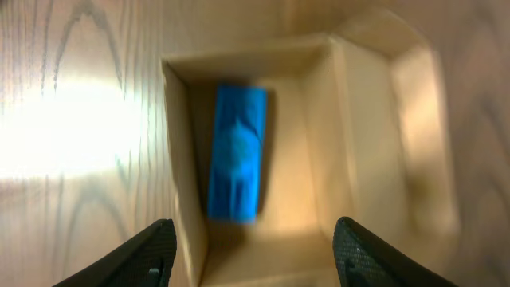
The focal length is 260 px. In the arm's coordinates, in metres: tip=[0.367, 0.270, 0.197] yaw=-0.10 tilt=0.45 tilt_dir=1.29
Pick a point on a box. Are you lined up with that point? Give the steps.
Box: pixel (351, 79)
Where the gripper would land: (238, 178)
Gap right in the image ≈ 0.097 m
Gap up in the image ≈ 0.093 m
Image right, in the arm's axes = (cos(yaw), sin(yaw)) = (cos(-0.10), sin(-0.10)) = (0.995, -0.100)
Image up, in the arm's axes = (-sin(yaw), cos(yaw)) = (0.100, 0.995)
Move = gap right × image right + gap up × image up = 0.097 × (0.995, -0.100) + 0.093 × (0.100, 0.995) = (0.106, 0.083) m
Goal = tip + move = (0.367, 0.270) + (0.106, 0.083) = (0.473, 0.353) m
Length of the move = √(0.106² + 0.083²) = 0.135 m
Lined up (within 0.02 m)? 0.135 ≥ 0.02, so no
